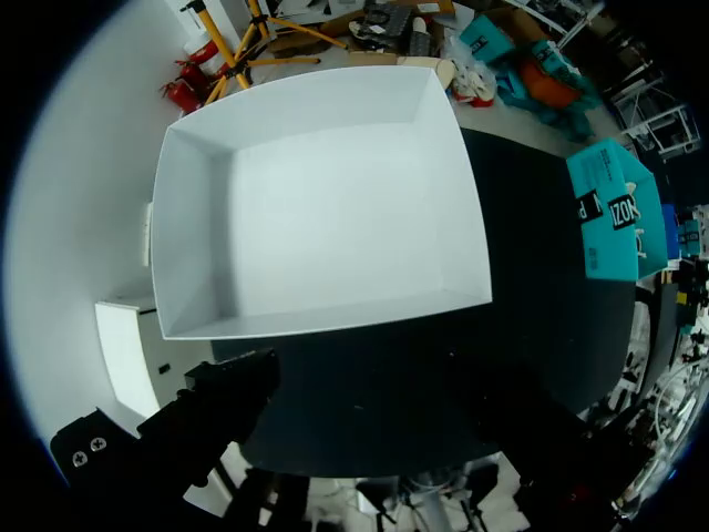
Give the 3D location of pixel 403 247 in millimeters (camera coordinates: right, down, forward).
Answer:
(63, -36, 341)

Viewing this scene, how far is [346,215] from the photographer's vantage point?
33.8 centimetres

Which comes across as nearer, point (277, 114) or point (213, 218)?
point (277, 114)

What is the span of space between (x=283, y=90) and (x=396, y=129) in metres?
0.196

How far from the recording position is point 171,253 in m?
0.236

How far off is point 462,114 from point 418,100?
0.506ft

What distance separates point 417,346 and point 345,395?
142 mm

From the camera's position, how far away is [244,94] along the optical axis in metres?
0.205

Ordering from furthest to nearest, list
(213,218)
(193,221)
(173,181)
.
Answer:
(213,218) → (193,221) → (173,181)

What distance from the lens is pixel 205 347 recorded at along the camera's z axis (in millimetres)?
388

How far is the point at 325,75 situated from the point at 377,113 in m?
0.120

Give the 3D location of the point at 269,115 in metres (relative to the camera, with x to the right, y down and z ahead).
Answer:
(-0.131, -0.225, 0.265)

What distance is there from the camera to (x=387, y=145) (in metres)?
0.336

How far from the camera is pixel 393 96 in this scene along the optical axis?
0.263 m

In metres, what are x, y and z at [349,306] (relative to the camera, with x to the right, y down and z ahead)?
(-0.016, 0.049, 0.329)

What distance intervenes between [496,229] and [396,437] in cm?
40.9

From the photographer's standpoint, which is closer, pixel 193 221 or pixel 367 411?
pixel 193 221

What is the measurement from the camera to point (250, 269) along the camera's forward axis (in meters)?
0.339

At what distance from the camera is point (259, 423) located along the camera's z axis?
0.347m

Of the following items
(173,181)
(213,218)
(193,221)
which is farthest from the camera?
(213,218)

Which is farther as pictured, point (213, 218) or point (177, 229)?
point (213, 218)

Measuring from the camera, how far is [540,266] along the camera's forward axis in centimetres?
34.8

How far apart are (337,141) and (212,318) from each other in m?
0.350
